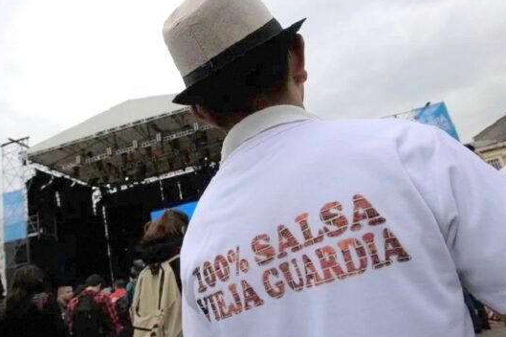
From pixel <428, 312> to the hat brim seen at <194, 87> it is 493 mm.
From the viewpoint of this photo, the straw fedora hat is 784 mm away.
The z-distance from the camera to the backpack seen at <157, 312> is 2143 mm.
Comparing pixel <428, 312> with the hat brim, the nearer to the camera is pixel <428, 312>.
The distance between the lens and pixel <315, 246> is 695 mm.
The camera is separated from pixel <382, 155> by 684 mm.
